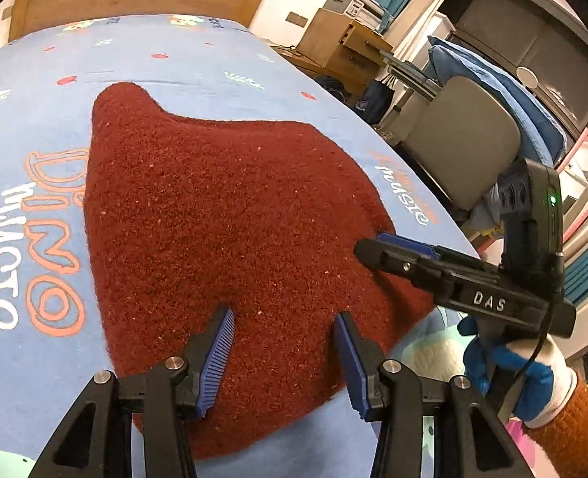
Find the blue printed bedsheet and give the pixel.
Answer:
(22, 229)

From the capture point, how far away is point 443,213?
1.637ft

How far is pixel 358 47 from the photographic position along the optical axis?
1361mm

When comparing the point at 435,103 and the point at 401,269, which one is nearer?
the point at 401,269

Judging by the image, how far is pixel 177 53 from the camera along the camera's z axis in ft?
1.691

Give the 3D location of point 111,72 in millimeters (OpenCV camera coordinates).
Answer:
(-373, -356, 336)

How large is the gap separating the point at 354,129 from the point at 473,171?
578mm

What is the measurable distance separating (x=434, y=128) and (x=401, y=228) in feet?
2.608

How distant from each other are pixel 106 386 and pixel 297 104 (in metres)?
0.603

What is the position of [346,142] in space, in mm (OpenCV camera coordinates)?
(111, -202, 493)

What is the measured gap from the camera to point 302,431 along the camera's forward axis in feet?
0.460

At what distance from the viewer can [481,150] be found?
713 millimetres

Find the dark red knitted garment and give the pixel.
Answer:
(215, 237)

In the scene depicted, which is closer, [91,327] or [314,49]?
[91,327]

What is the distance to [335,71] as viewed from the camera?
1521 mm

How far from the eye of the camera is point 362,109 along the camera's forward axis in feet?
5.341

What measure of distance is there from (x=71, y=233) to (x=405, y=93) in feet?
6.964

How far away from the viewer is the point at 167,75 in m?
0.399

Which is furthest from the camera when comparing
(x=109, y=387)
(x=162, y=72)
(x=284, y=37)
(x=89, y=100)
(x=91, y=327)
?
(x=284, y=37)
